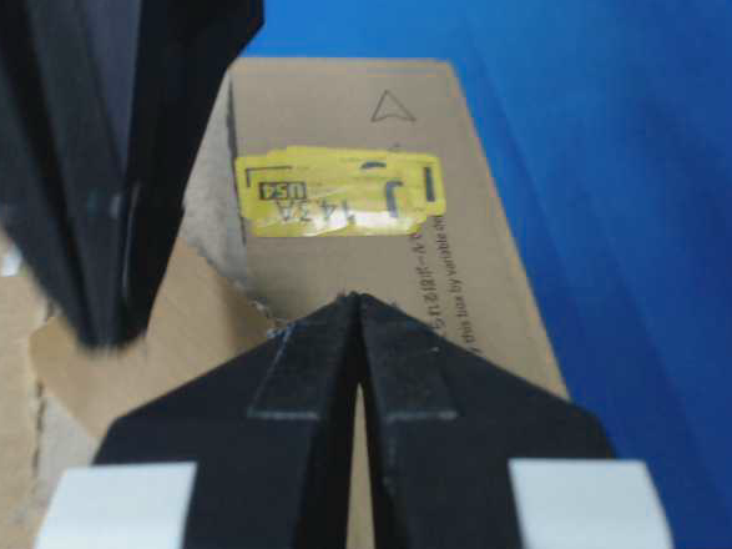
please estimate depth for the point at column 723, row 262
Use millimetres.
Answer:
368 millimetres
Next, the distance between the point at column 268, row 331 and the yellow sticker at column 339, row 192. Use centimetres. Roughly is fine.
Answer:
6 centimetres
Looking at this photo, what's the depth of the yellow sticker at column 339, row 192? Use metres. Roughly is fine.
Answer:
0.24 metres
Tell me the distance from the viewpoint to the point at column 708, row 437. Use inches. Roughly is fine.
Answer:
12 inches
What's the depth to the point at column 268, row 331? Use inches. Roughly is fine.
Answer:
8 inches
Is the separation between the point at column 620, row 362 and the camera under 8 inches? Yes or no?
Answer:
no
